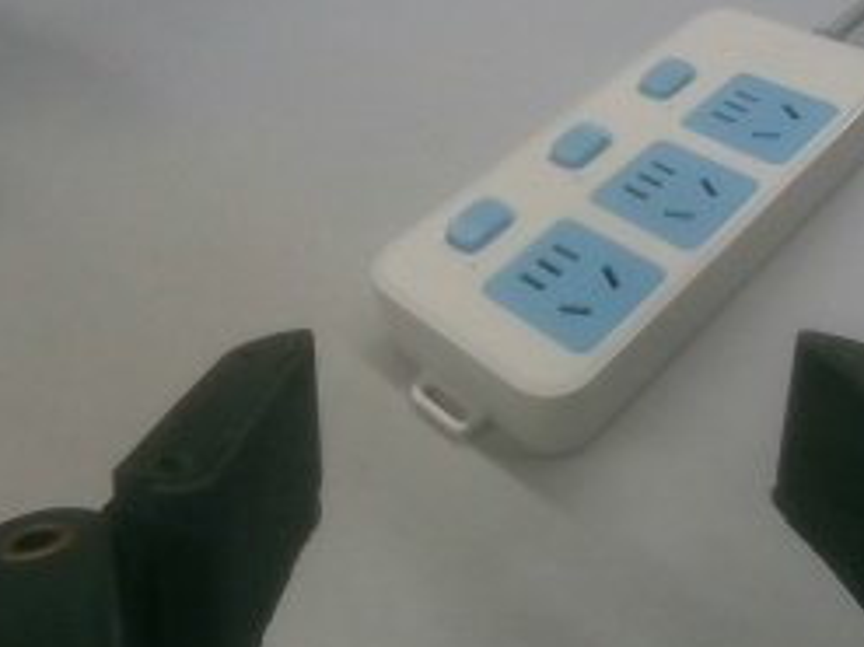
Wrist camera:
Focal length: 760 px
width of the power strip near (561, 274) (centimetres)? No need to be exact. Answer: 7 centimeters
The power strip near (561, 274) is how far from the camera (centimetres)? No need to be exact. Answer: 19 centimeters
